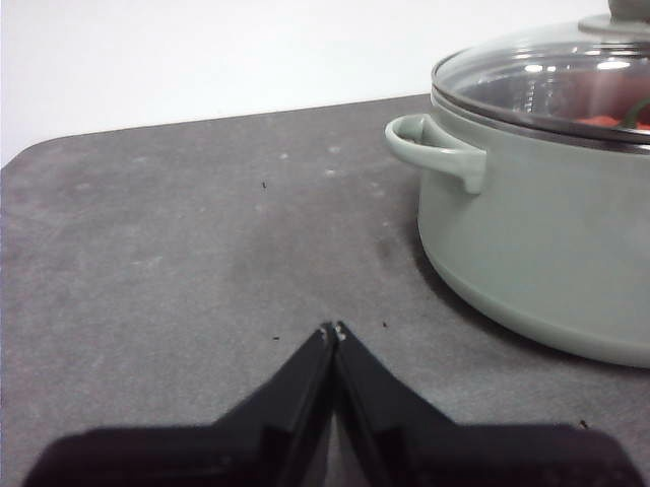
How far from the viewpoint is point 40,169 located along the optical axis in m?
0.596

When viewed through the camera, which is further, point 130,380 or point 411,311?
point 411,311

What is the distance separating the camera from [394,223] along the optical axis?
0.426 meters

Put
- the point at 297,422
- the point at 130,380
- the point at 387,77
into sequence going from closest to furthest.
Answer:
the point at 297,422 → the point at 130,380 → the point at 387,77

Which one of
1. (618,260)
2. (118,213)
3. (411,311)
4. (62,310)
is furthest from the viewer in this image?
(118,213)

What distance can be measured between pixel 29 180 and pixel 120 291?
0.313 meters

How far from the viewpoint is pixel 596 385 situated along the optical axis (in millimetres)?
258

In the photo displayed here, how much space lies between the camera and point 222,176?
542mm

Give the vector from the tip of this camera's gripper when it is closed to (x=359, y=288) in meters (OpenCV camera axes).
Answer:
(0.020, 0.007, 0.216)

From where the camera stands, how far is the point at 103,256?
0.407 m

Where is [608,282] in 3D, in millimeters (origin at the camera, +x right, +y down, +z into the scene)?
(135, 19, 227)

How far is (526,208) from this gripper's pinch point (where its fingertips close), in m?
0.153

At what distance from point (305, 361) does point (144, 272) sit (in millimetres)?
315

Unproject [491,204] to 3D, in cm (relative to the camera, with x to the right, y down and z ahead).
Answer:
(8.8, -2.2, 25.6)

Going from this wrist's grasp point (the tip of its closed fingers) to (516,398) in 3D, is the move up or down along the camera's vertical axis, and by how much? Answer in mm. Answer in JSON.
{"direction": "down", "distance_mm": 58}

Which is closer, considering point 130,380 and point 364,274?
point 130,380

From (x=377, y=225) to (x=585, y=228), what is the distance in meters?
0.218

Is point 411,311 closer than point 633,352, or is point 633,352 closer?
point 633,352

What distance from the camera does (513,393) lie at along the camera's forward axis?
258mm

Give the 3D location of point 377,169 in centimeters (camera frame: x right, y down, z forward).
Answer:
(5.2, -8.5, 52.9)

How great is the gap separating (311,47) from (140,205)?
0.385m

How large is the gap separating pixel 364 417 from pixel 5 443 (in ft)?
0.860

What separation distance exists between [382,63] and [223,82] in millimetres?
255

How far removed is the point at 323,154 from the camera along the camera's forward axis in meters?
0.580

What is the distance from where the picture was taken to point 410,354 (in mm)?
289

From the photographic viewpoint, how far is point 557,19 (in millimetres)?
760

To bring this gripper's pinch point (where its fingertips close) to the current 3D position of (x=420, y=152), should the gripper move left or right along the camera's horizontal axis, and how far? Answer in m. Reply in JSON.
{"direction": "right", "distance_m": 0.049}
